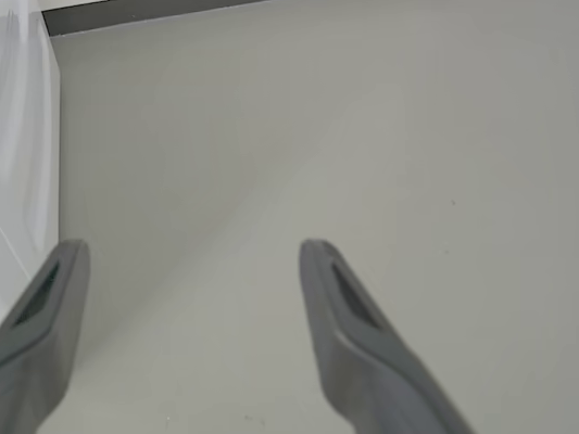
Q1. Tell me if the spot at (242, 316) is beyond 100 centimeters from the camera. Write 1 for yes and 0 for no.
A1. 0

Q2. Depth order question: does the spot at (407, 5) come after the spot at (365, 171) going away from the camera? Write 1 for yes and 0 for no.
A2. 1

Q3. What is the distance between the camera and the spot at (488, 196)?
A3. 65.3 centimeters

